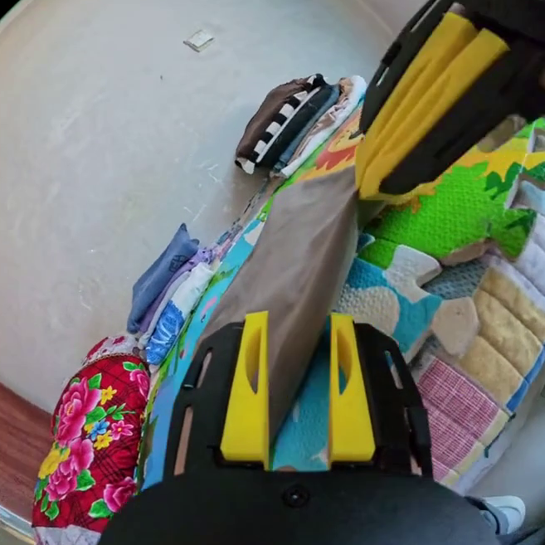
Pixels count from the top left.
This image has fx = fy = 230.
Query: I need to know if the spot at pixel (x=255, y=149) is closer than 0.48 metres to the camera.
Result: No.
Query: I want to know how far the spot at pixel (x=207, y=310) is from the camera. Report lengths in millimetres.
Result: About 666 millimetres from the camera.
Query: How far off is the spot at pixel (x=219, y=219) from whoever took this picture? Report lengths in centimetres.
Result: I'd say 113.7 centimetres.
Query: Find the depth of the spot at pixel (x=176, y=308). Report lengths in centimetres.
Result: 77.6 centimetres, roughly.
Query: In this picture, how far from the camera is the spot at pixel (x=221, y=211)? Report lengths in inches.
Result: It's 44.5 inches away.
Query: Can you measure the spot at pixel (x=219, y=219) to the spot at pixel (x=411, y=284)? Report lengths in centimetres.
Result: Somewhere around 106.3 centimetres.
